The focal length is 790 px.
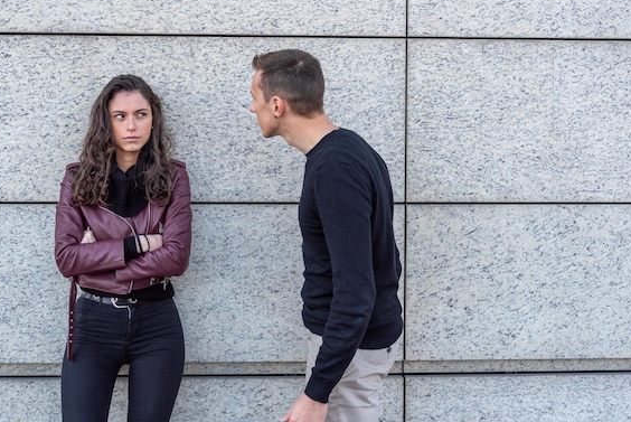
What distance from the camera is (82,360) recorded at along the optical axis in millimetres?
3548

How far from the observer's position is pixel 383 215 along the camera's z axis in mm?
2820

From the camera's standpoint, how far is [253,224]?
4.22m

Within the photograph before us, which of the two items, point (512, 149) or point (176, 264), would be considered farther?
point (512, 149)

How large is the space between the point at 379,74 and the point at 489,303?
1.38 metres

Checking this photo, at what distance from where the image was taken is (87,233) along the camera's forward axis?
11.9ft

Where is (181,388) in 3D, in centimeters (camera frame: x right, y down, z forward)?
(-72, 96, 427)

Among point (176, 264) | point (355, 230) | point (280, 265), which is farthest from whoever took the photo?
point (280, 265)

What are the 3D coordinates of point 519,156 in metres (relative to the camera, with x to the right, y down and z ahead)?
(1.10, -0.30, 4.26)

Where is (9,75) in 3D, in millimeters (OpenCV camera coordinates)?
(-1586, -702, 4122)

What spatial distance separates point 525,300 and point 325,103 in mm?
1531

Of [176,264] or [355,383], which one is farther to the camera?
[176,264]

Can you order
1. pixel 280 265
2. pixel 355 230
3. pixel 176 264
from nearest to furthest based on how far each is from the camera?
1. pixel 355 230
2. pixel 176 264
3. pixel 280 265

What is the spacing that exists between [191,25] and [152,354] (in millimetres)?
1718

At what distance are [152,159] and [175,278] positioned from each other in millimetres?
777

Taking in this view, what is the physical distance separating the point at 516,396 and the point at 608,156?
4.63 ft

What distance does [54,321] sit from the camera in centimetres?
421

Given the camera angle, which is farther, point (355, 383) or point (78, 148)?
point (78, 148)

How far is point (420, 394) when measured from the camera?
4.32 metres

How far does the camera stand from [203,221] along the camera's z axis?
4210 millimetres

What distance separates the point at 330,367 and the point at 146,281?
4.28 feet

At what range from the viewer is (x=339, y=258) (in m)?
2.61

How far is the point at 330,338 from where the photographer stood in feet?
8.62
